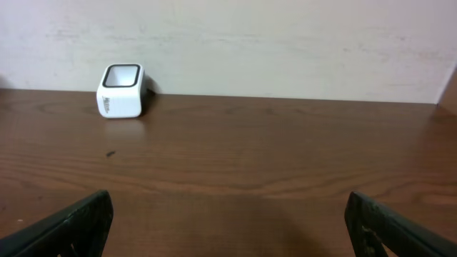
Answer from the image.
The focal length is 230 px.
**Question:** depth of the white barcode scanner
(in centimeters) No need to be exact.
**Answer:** 47

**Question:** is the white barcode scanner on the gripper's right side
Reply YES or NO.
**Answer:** NO

